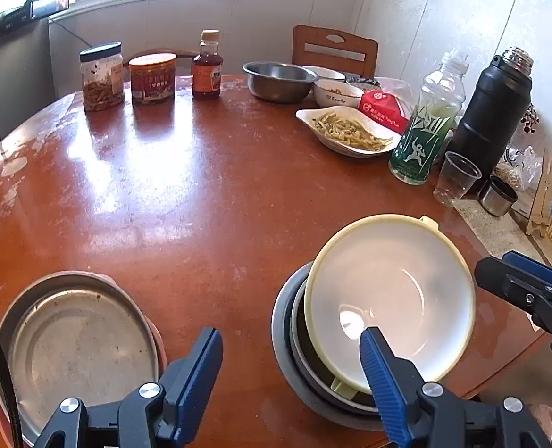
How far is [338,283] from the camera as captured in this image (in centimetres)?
17.5

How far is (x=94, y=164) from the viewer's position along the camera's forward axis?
0.36 m

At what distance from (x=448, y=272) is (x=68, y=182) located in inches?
17.70

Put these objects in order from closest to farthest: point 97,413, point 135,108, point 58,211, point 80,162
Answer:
point 97,413 < point 58,211 < point 80,162 < point 135,108

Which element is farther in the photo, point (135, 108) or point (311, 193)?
point (135, 108)

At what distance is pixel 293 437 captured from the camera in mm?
166

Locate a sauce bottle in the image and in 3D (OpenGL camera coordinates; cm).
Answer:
(207, 70), at (-13.9, 31.0, -51.1)

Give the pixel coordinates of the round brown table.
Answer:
[202,193]

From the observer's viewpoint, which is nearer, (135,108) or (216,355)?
(216,355)

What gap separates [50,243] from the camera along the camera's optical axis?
0.837 feet

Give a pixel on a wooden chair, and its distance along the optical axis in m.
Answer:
[334,51], 1.184 m

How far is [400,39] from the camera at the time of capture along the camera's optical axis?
100.1 centimetres

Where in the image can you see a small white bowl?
(337, 93)

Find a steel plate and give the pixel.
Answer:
(74, 343)

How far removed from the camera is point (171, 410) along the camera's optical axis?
6.5 centimetres

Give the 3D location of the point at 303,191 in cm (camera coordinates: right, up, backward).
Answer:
(3.5, 4.2, -37.0)

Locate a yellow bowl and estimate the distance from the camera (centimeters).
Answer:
[391,296], 17.8 centimeters

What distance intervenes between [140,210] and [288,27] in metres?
1.34

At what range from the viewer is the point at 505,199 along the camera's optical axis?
1.260ft

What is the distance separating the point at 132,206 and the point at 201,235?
0.323 ft

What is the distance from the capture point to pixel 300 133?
49.3cm

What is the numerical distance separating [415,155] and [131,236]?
1.306ft

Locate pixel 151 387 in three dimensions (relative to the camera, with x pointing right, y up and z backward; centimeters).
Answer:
(-3.9, -4.9, -7.2)
